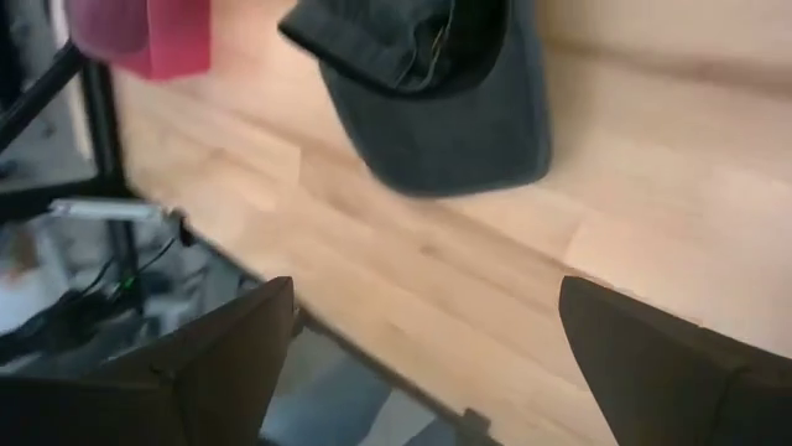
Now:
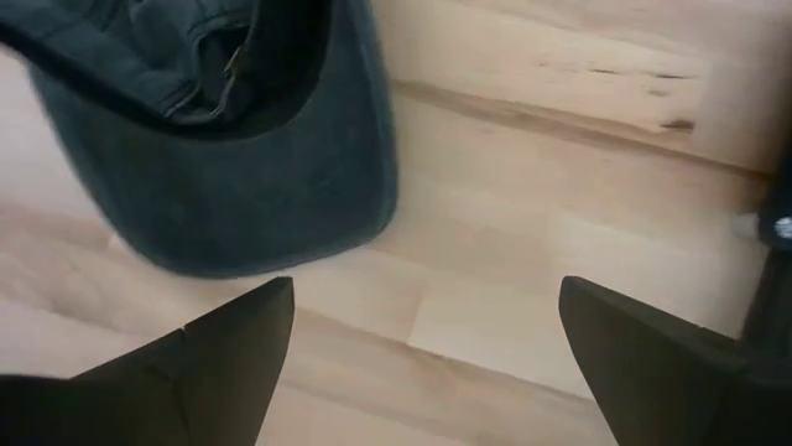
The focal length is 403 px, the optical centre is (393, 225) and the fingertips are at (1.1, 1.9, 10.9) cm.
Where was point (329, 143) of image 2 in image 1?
[505, 104]
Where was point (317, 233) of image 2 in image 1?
[495, 173]
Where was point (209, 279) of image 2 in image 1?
[422, 198]
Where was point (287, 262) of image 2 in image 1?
[473, 192]
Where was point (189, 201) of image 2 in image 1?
[409, 145]
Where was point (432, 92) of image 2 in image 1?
[614, 53]
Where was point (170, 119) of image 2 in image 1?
[397, 90]
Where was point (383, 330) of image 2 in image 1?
[544, 249]
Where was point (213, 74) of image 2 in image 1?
[424, 51]
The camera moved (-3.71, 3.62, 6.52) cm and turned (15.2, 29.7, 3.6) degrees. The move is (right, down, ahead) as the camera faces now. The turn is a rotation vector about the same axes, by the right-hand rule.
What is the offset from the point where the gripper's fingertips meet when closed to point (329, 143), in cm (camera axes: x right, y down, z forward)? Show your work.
In image 1: (505, 104)
Lens distortion: small
Without the rotation = (505, 104) rotated by (-15.2, -29.7, -3.6) degrees = (286, 217)
Parallax in y = 217 - 143 = 74 px
Pixels from centre = 217 - 225 = -8 px
Depth = (focal length * move down - pixels from centre * move ahead) / parallax = (403 * 3.62 - (-8) * 6.52) / 74 = (1458.86 - (-52.16)) / 74 = 1511.02 / 74 = 20.4 cm
Right of the camera = (x - centre x) * depth / focal length = (329 - 393) * 20.4 / 403 = -3.2 cm
Down from the camera = (y - centre y) * depth / focal length = (143 - 225) * 20.4 / 403 = -4.2 cm
From the fingertips = (right, down, depth) - fingertips = (-3.2, -4.2, 20.4) - (1.1, 1.9, 10.9) = (-4.3, -6.1, 9.5) cm
Would the fingertips close on that exact spot? no
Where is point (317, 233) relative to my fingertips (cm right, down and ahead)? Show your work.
In image 1: (495, 173)
Lens distortion: small
Without the rotation = (495, 173) rotated by (-15.2, -29.7, -3.6) degrees = (280, 283)
Parallax in y = 283 - 233 = 50 px
Pixels from centre = 283 - 225 = 58 px
Depth = (focal length * move down - pixels from centre * move ahead) / parallax = (403 * 3.62 - 58 * 6.52) / 50 = (1458.86 - 378.16) / 50 = 1080.7 / 50 = 21.6 cm
Right of the camera = (x - centre x) * depth / focal length = (317 - 393) * 21.6 / 403 = -4.1 cm
Down from the camera = (y - centre y) * depth / focal length = (233 - 225) * 21.6 / 403 = 0.4 cm
From the fingertips = (right, down, depth) - fingertips = (-4.1, 0.4, 21.6) - (1.1, 1.9, 10.9) = (-5.2, -1.5, 10.7) cm
Would the fingertips close on that exact spot? no
